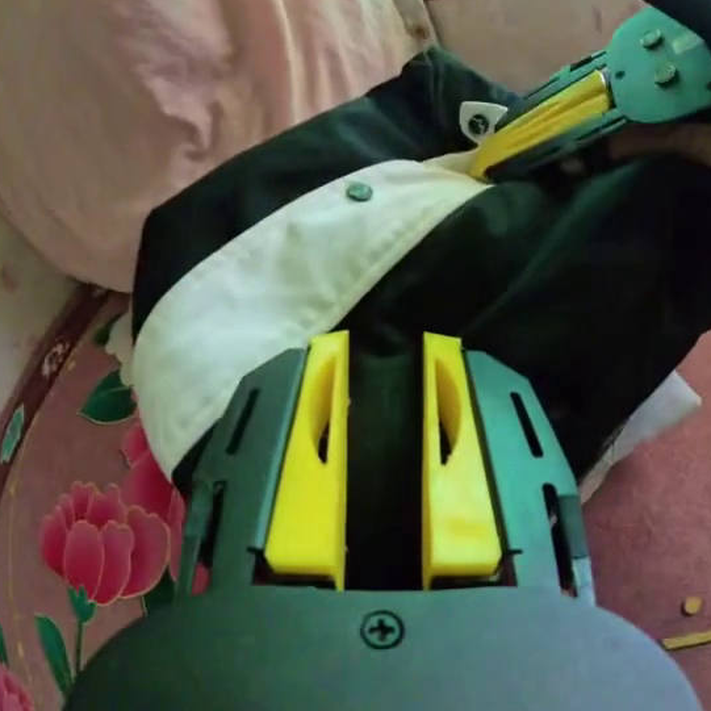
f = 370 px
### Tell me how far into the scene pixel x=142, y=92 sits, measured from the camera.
Approximately 52.2 centimeters.

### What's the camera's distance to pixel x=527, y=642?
Around 4.3 centimeters.

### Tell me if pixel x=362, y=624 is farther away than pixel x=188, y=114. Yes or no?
No

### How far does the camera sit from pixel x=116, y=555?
Around 41.0 centimeters.

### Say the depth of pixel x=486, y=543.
The depth is 6.3 centimeters.

